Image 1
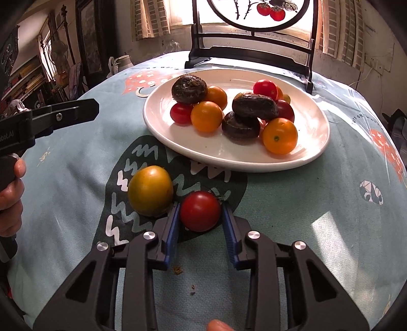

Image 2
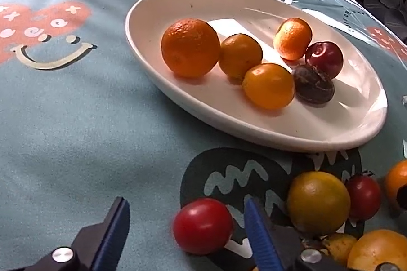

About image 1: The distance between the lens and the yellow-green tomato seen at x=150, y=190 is 0.110 metres.
